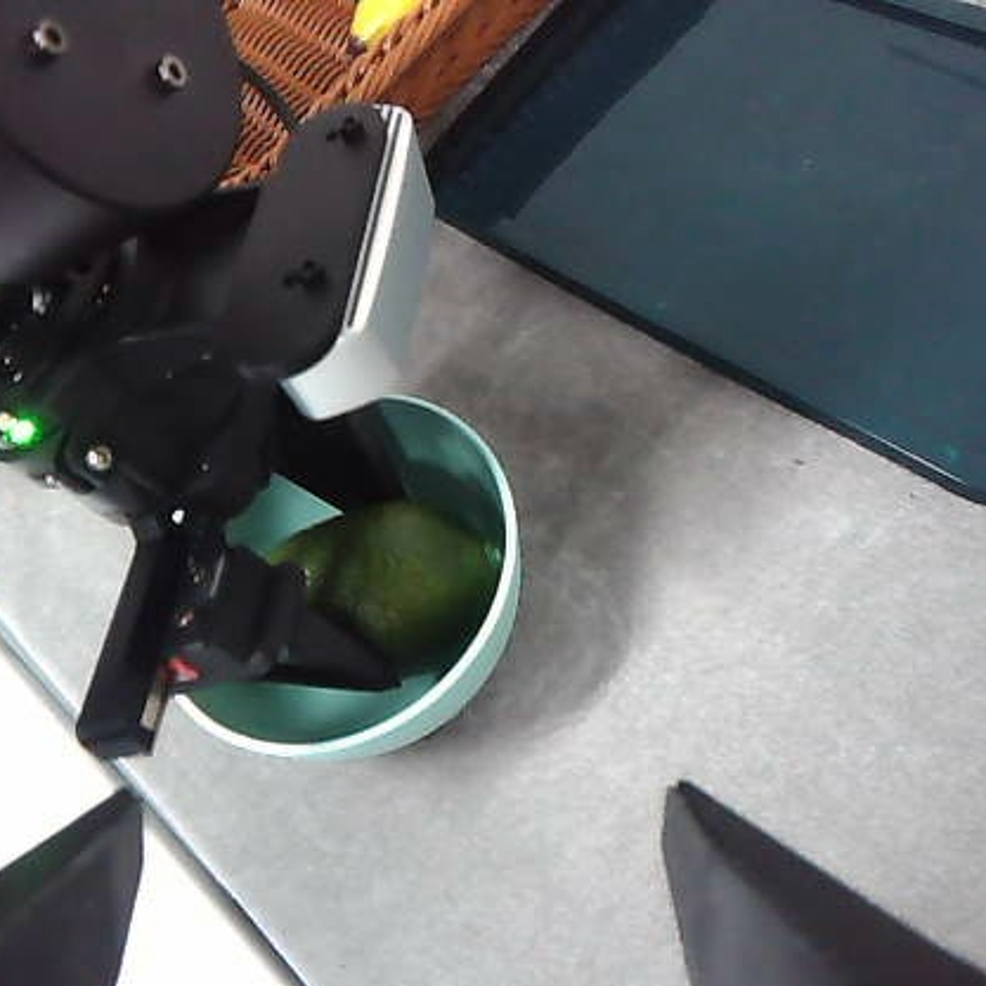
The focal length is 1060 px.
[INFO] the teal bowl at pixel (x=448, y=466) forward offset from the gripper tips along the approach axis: 0.214 m
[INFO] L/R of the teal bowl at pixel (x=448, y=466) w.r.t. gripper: right
